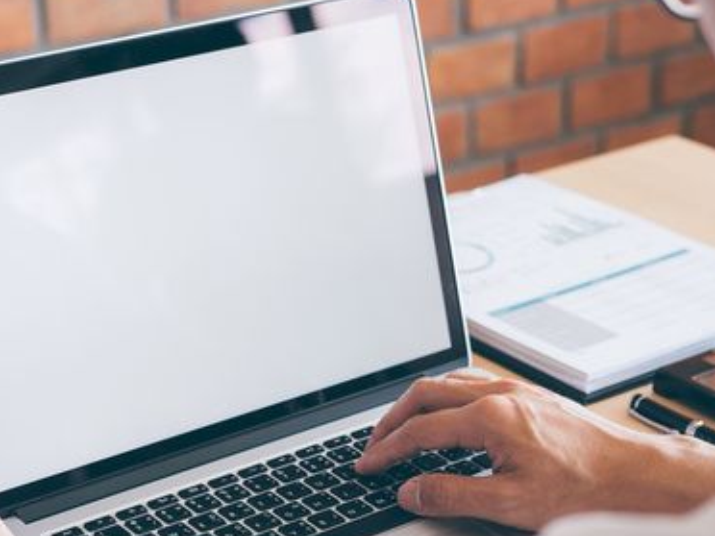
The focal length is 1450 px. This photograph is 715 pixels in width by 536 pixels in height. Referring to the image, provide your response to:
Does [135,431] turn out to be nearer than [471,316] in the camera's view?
Yes

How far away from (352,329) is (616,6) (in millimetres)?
1339

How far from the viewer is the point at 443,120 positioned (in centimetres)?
213

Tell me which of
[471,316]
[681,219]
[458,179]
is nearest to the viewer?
[471,316]

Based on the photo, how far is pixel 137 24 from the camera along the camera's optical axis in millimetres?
1843

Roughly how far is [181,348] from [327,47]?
0.24m

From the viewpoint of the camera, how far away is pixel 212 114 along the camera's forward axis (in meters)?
1.01

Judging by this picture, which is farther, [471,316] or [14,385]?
[471,316]

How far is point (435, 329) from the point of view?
111 cm

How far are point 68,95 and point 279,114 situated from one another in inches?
6.0

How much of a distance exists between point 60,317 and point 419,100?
0.32m

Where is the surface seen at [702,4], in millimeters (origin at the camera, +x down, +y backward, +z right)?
(-108, -600, 142)

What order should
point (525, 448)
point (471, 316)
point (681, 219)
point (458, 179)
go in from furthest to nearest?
1. point (458, 179)
2. point (681, 219)
3. point (471, 316)
4. point (525, 448)

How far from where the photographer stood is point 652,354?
111 centimetres

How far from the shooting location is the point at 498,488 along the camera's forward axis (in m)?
0.90

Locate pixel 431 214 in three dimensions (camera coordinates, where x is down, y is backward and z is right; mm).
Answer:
(-41, -1103, 56)

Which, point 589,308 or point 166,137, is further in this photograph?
point 589,308

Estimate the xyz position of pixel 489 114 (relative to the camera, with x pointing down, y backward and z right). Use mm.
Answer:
(-229, -2181, 197)

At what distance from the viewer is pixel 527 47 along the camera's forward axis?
85.9 inches

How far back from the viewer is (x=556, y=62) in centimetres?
223

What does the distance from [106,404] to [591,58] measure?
4.80 ft

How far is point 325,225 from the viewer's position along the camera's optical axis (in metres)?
1.06

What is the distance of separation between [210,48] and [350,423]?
0.28 metres
